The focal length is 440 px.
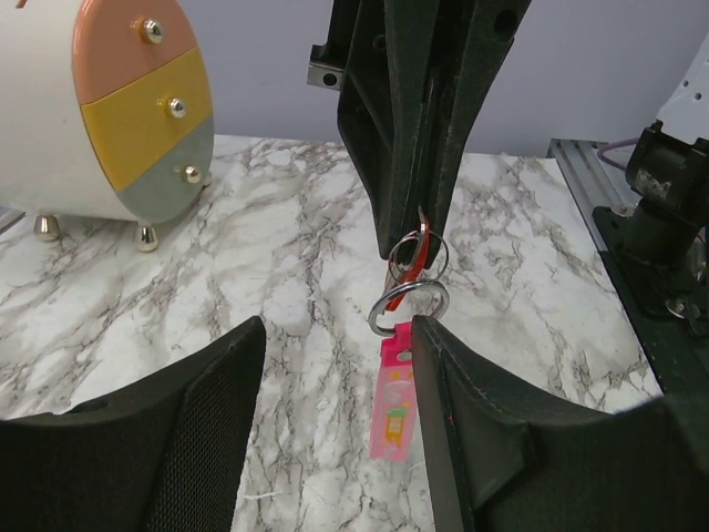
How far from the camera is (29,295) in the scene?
0.433m

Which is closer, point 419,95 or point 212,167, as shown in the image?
point 419,95

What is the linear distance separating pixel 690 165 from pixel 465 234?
22.4cm

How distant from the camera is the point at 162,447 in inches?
2.74

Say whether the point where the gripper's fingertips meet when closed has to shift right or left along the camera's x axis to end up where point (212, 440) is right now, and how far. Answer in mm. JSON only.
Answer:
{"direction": "left", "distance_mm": 24}

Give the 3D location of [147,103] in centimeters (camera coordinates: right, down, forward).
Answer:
(-20.9, -16.7, 42.7)

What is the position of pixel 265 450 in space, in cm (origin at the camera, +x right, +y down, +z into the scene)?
(-6.7, 12.9, 31.2)

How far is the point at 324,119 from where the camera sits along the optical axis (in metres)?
0.744

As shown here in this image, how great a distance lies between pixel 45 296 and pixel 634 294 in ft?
1.957

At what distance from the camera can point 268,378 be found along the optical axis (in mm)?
360

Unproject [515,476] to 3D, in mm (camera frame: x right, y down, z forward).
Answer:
(21, 27, 56)

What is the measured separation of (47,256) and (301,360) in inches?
13.03

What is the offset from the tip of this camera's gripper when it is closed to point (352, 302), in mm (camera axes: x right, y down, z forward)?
(1, 11, 283)

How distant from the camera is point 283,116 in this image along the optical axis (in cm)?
75.3

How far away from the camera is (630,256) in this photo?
0.476 meters

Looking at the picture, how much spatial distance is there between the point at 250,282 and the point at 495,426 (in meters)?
0.412

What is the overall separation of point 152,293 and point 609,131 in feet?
2.352

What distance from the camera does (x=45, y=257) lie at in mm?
481

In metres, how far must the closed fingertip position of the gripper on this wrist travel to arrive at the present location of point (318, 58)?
0.115

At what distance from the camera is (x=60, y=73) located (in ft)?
1.133

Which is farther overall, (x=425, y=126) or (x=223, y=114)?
(x=223, y=114)

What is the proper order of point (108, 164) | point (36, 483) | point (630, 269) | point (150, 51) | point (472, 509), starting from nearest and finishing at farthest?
1. point (36, 483)
2. point (472, 509)
3. point (108, 164)
4. point (150, 51)
5. point (630, 269)

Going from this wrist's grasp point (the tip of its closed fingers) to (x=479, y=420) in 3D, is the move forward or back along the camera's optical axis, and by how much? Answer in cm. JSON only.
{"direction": "back", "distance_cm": 7.8}

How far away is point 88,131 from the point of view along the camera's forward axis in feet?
1.199

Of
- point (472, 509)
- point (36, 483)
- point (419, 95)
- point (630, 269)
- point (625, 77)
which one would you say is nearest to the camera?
point (36, 483)

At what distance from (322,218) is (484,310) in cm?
23.2

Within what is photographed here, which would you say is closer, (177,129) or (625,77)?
(177,129)
